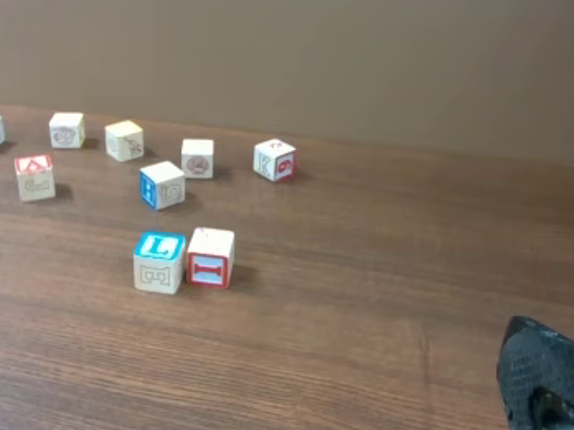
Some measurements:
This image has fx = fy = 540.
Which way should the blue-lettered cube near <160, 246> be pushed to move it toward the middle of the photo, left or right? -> Right
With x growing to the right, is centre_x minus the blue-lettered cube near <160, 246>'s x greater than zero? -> Yes
